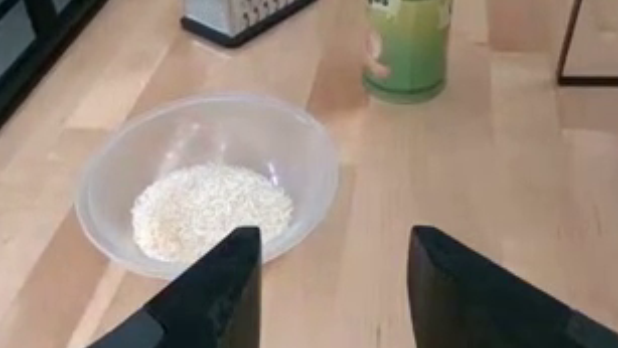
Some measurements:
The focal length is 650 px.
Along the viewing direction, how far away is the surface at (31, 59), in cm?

The z-distance from the camera to the surface at (31, 59) is 55.8 centimeters.

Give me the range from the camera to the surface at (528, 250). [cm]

The camera sees the surface at (528, 250) at a depth of 39.7 centimeters.

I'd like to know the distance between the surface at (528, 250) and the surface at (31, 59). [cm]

Straight-line distance, the surface at (528, 250) to the surface at (31, 59): 43.4 centimeters.

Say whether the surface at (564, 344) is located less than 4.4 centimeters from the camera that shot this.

nope

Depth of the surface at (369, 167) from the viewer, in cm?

Along the camera's viewing axis, the surface at (369, 167) is 45.8 centimeters out.

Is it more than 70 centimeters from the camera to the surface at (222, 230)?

nope

